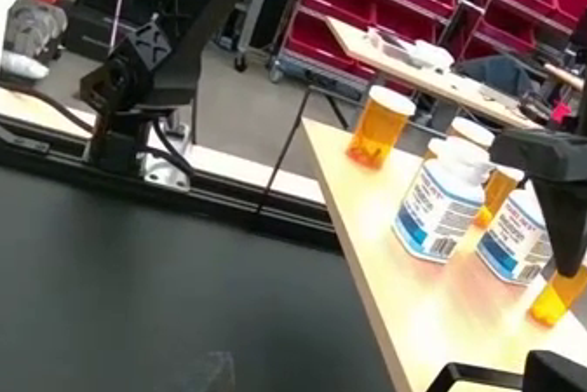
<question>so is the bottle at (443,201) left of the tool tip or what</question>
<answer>No</answer>
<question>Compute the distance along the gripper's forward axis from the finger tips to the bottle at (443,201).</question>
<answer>Around 28.9 centimetres</answer>
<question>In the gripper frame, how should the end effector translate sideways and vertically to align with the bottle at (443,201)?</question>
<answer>Right by 7.2 centimetres; down by 3.4 centimetres</answer>
